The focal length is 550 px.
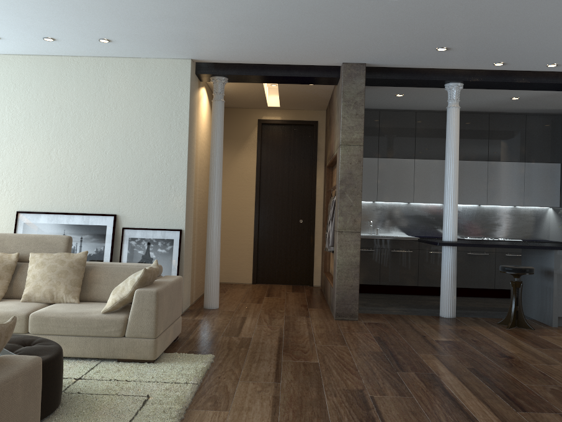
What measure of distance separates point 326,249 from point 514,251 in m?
3.01

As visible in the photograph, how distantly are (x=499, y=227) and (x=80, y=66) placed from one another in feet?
23.1

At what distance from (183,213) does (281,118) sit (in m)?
3.53

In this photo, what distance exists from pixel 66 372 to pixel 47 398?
3.10 feet

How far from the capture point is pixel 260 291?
28.0 ft

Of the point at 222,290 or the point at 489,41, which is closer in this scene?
the point at 489,41

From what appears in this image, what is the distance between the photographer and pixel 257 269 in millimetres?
9439

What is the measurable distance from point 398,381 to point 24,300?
310 cm

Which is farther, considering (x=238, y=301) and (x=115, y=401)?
(x=238, y=301)

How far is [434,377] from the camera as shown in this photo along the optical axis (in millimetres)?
4217

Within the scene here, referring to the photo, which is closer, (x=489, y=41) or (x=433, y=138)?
(x=489, y=41)

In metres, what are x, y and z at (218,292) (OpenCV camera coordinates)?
(-0.79, 1.02, 6.89)

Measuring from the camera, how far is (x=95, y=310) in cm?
437

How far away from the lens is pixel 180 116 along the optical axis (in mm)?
6451

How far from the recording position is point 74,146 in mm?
6468

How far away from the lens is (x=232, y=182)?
9365mm

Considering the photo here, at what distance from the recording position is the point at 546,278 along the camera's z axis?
21.7ft

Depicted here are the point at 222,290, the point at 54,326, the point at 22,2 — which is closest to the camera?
the point at 54,326

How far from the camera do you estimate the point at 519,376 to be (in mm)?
4315

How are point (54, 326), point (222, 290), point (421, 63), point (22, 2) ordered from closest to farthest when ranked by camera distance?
1. point (54, 326)
2. point (22, 2)
3. point (421, 63)
4. point (222, 290)

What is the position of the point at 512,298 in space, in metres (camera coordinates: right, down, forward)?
(2.66, 1.00, 6.36)

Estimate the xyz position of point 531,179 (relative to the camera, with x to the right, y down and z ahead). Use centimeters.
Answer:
(410, -52, 904)

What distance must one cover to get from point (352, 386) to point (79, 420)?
6.02 ft
